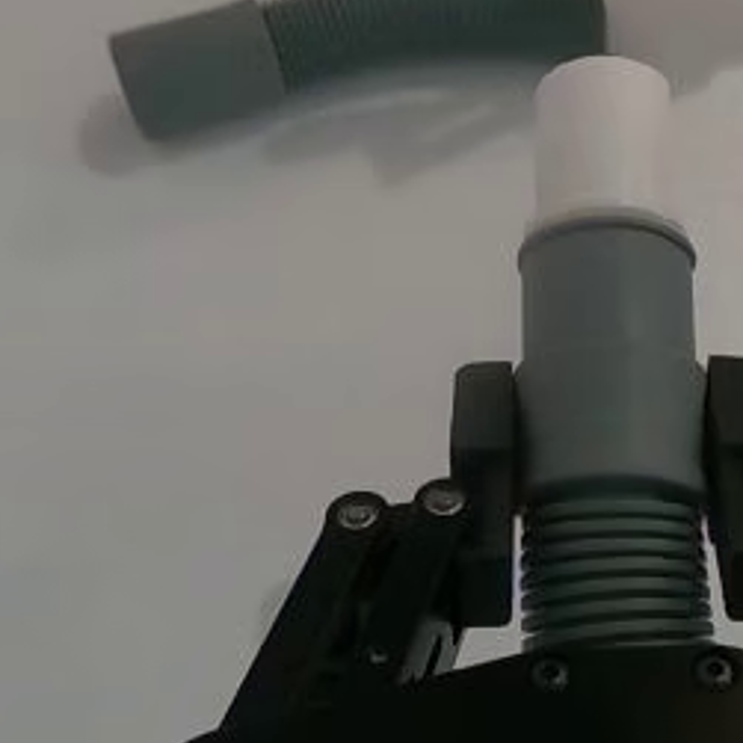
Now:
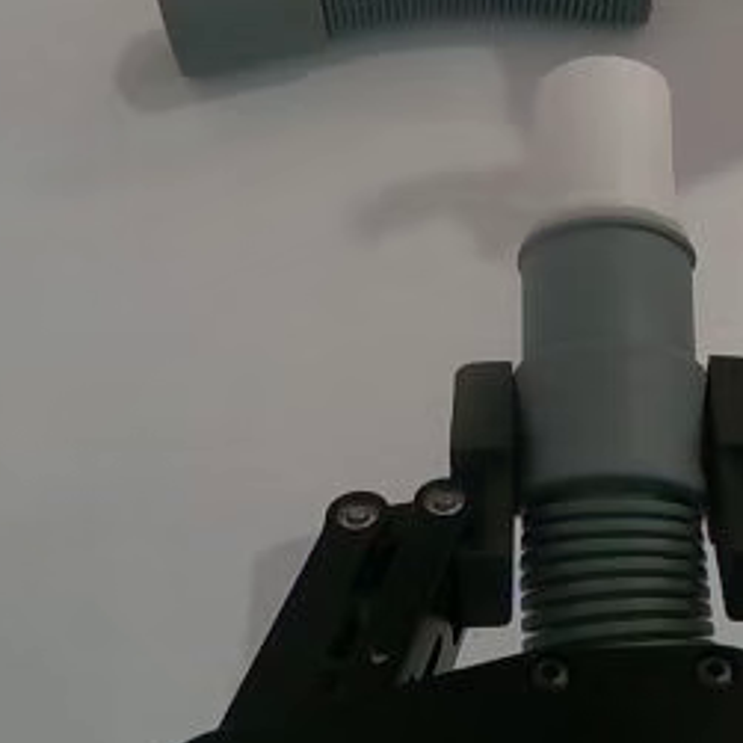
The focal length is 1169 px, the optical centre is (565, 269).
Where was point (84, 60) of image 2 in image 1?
[44, 129]
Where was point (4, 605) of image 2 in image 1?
[1, 692]
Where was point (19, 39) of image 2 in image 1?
out of view
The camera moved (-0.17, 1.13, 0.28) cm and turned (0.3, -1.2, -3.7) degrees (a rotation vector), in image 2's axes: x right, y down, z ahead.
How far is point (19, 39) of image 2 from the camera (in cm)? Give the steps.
Match in image 1: out of view, so can't triangulate
Estimated depth: about 29.6 cm
